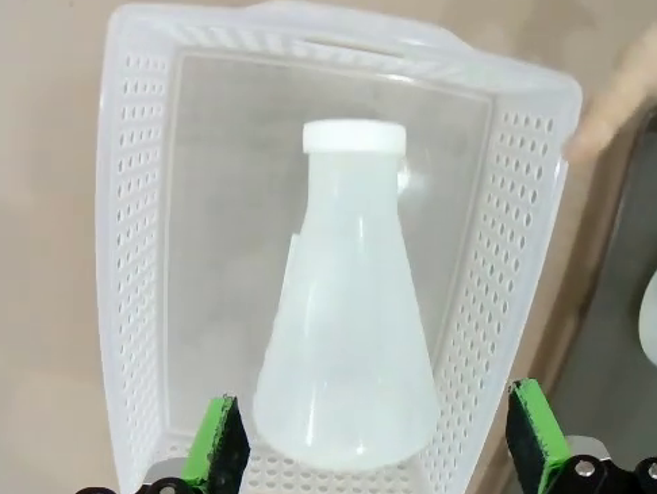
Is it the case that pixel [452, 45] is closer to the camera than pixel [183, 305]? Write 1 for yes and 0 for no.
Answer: 1
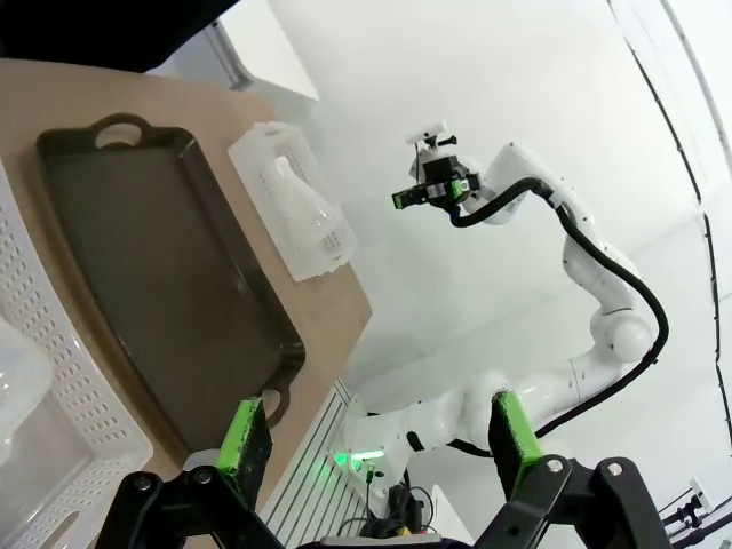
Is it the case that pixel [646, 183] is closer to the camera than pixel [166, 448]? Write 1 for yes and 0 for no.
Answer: 0
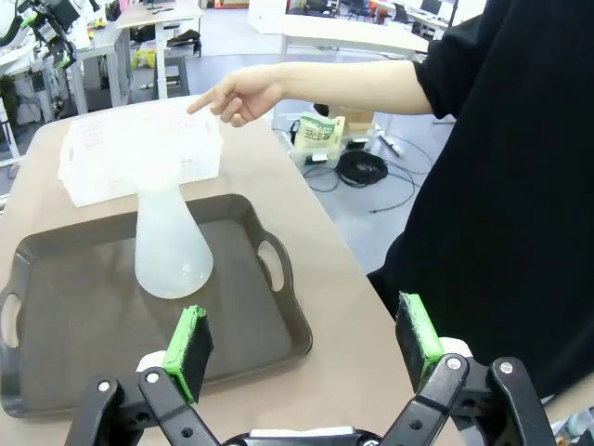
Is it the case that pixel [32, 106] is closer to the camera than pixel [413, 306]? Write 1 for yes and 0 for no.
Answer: 0
